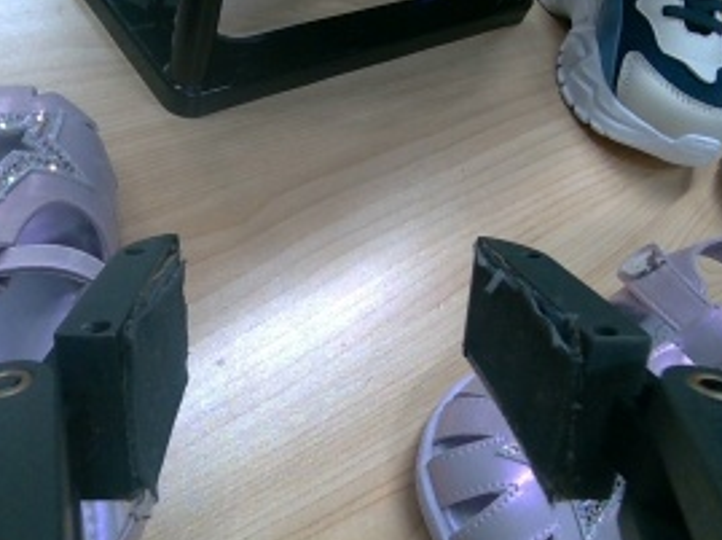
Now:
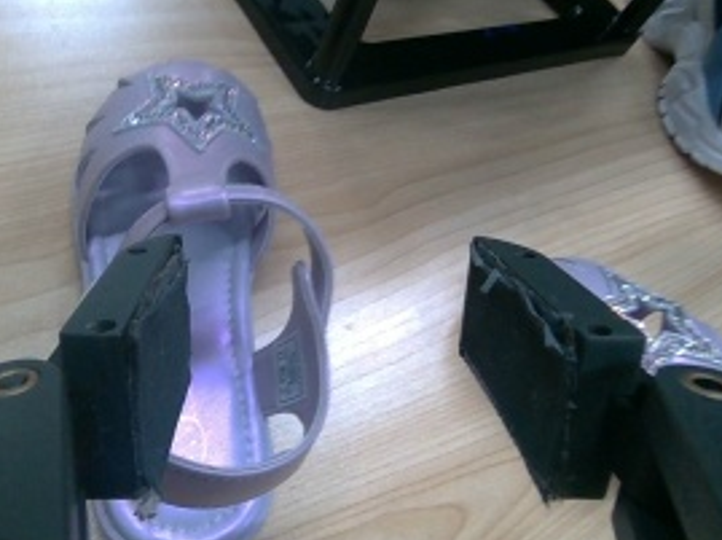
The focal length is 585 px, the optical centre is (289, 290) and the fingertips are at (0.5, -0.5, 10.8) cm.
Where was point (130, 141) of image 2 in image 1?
out of view
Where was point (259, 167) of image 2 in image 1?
[81, 207]
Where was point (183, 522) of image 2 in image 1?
out of view
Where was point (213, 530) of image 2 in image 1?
out of view
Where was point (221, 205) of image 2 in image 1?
out of view
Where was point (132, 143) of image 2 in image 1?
out of view
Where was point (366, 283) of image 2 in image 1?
[240, 310]
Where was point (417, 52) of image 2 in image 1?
[296, 42]
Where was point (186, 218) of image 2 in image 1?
out of view
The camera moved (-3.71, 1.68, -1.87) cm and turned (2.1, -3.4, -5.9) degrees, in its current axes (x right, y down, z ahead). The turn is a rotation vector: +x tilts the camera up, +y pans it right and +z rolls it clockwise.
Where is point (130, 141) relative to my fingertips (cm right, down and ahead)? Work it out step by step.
Match in image 1: out of view, so can't triangulate
Depth ~ 17.9 cm
Right of the camera = (x - centre x) * depth / focal length = (130 - 289) * 17.9 / 585 = -4.9 cm
Down from the camera = (y - centre y) * depth / focal length = (141 - 290) * 17.9 / 585 = -4.6 cm
Offset = (right, down, depth) - fingertips = (-4.9, -4.6, 17.9) - (0.5, -0.5, 10.8) = (-5.4, -4.1, 7.1) cm
Between the fingers? no
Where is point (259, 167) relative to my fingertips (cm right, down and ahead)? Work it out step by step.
Match in image 1: (81, 207)
Lens distortion: small
Corrected for the turn = (81, 207) rotated by (-2.1, 3.4, 5.9) degrees = (128, 211)
Parallax in x = 128 - 259 = -131 px
Pixels from centre = 128 - 289 = -161 px
Depth = (focal length * move right - pixels from centre * move ahead) / parallax = (585 * (-3.71) - (-161) * (-1.87)) / (-131) = (-2170.35 - 301.07) / (-131) = -2471.42 / (-131) = 18.9 cm
Right of the camera = (x - centre x) * depth / focal length = (259 - 289) * 18.9 / 585 = -1.0 cm
Down from the camera = (y - centre y) * depth / focal length = (167 - 290) * 18.9 / 585 = -4.0 cm
Offset = (right, down, depth) - fingertips = (-1.0, -4.0, 18.9) - (0.5, -0.5, 10.8) = (-1.5, -3.5, 8.1) cm
Between the fingers? no
